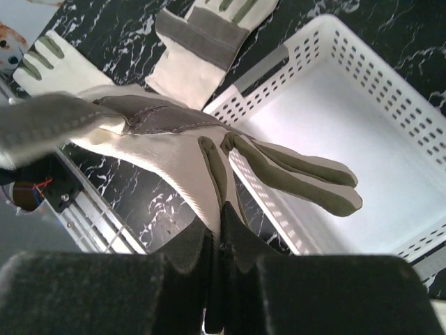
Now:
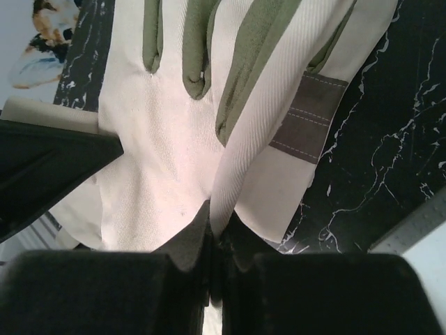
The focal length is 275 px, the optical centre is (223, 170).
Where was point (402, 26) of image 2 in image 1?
[279, 11]
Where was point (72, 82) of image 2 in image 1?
[74, 6]
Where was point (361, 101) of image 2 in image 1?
[255, 44]
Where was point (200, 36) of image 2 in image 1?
out of view
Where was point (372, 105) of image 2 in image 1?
[259, 46]
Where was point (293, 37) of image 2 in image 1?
out of view
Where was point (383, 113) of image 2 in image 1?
[263, 50]
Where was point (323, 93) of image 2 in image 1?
[236, 34]
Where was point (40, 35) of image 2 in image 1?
out of view
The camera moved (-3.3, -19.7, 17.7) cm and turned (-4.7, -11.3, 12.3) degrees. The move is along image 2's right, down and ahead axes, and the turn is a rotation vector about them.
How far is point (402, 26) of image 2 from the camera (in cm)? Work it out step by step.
Same point in image 1: (279, 11)
Lens distortion: small
With the camera's turn undone = (279, 11) rotated by (4.7, 11.3, -12.3) degrees = (300, -45)
Disparity in x = 300 - 402 = -102 px
Pixels from centre = 300 - 223 = 77 px
Depth = (focal length * move right - pixels from centre * move ahead) / disparity = (275 * (-3.3) - 77 * 17.7) / (-102) = (-907.5 - 1362.9) / (-102) = -2270.4 / (-102) = 22.3 cm
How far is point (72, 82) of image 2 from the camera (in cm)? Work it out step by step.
Same point in image 1: (74, 6)
Lens distortion: small
With the camera's turn undone = (74, 6) rotated by (4.7, 11.3, -12.3) degrees = (102, 20)
Disparity in y = 20 - 82 = -62 px
Pixels from centre = 20 - 170 = -150 px
Depth = (focal length * move down - pixels from centre * move ahead) / disparity = (275 * (-19.7) - (-150) * 17.7) / (-62) = (-5417.5 - (-2655)) / (-62) = -2762.5 / (-62) = 44.6 cm
